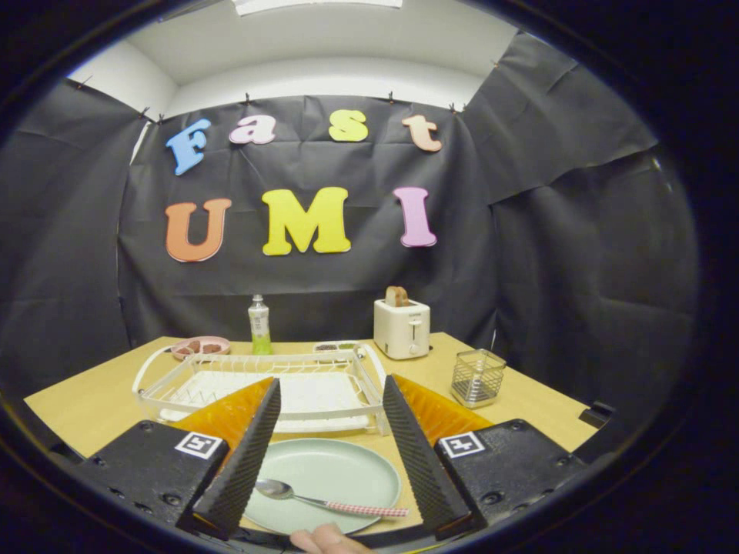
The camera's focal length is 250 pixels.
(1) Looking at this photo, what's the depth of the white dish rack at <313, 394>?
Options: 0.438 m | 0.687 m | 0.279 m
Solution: 0.438 m
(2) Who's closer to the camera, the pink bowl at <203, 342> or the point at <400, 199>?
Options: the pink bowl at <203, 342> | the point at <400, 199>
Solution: the pink bowl at <203, 342>
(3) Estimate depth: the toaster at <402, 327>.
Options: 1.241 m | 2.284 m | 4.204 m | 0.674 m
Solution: 0.674 m
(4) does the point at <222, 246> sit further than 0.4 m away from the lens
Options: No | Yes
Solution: Yes
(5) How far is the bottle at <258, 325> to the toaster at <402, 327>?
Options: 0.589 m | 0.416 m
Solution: 0.416 m
